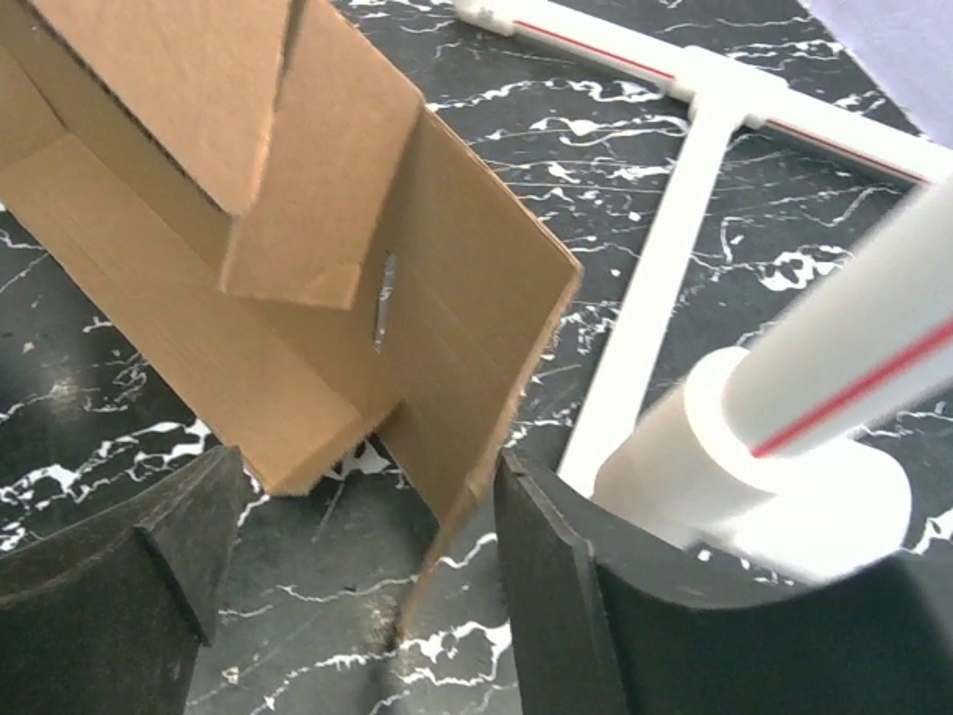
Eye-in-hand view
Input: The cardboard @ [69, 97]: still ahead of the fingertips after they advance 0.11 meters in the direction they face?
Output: yes
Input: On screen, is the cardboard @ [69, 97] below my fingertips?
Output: No.
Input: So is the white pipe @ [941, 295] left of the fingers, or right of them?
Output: I'd say right.
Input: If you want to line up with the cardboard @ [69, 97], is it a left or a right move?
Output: Left, judging by the image.
